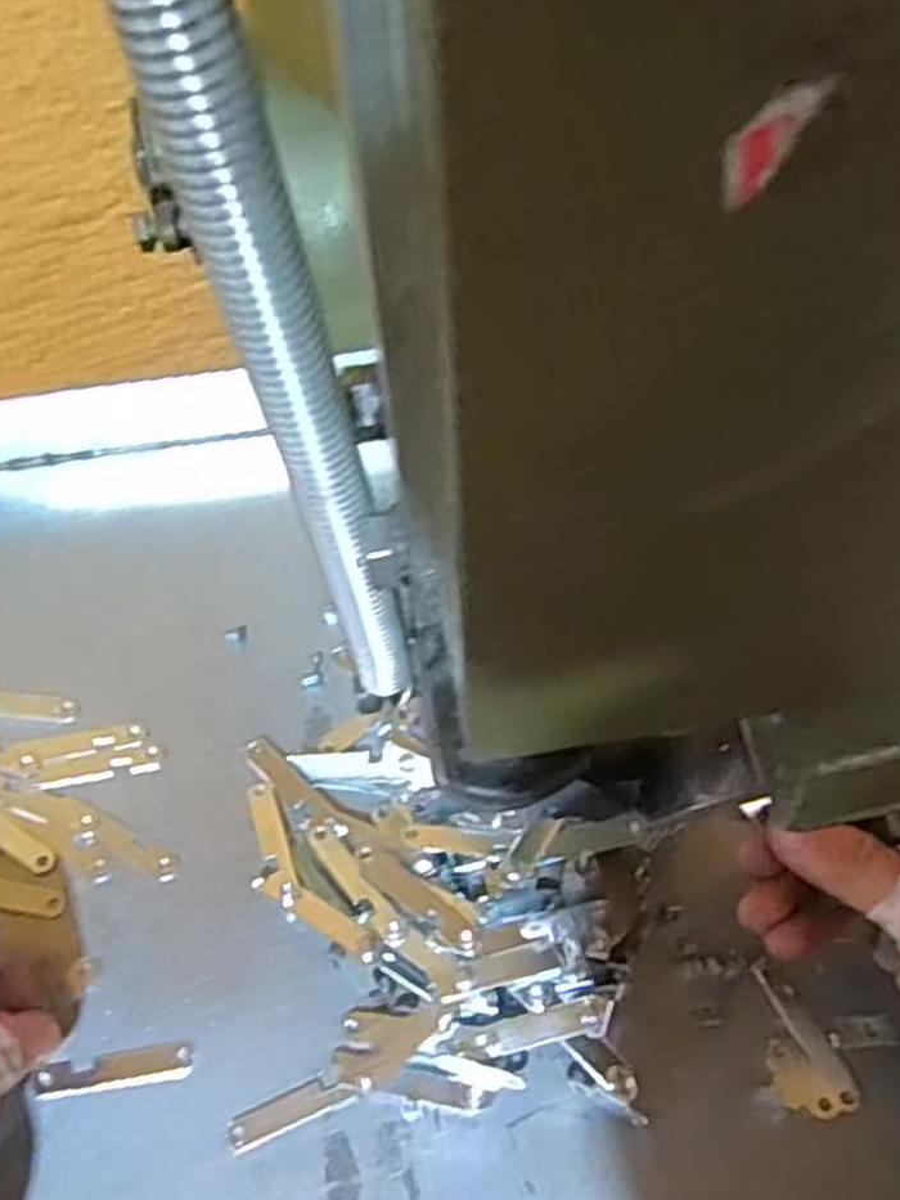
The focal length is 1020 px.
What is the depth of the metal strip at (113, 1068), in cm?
34.5
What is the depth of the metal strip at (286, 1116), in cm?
33.8
